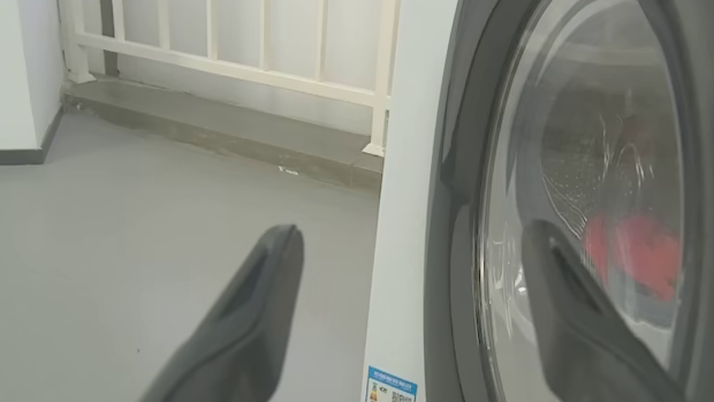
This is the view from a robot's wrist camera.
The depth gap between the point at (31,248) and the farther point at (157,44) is 0.70 m.
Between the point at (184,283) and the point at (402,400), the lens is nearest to the point at (402,400).
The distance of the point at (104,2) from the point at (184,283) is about 1.33 m.
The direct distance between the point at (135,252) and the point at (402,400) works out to 0.77 m.
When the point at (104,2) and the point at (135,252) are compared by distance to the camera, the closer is the point at (135,252).
